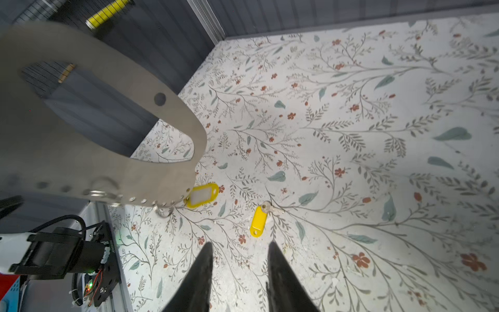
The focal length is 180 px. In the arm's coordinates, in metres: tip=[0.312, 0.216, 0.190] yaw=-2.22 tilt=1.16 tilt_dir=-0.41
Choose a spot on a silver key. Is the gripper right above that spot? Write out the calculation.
Silver key: at (267, 208)
Going straight down, the gripper lands at: (307, 271)
Offset right in the picture ≈ -0.045 m
Offset up in the picture ≈ 0.085 m
Picture right, in the arm's axes = (cos(yaw), sin(yaw)) = (cos(-2.22), sin(-2.22)) = (-0.605, -0.797)
Picture up, in the arm's axes = (-sin(yaw), cos(yaw)) = (0.797, -0.605)
Move = offset right · picture right + offset up · picture up = -0.045 · (-0.605, -0.797) + 0.085 · (0.797, -0.605) = (0.095, -0.016) m
Goal = tip + move = (0.312, 0.216) + (0.095, -0.016) = (0.407, 0.200) m
Distance to move = √(0.095² + (-0.016)²) = 0.096 m
Lined up (within 0.02 m)? 0.096 ≥ 0.02, so no
